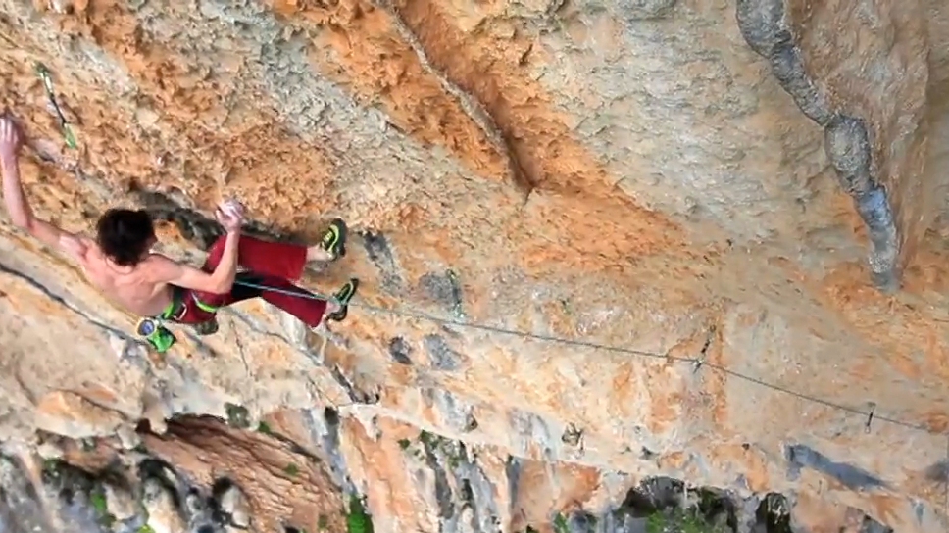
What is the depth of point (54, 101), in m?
2.834
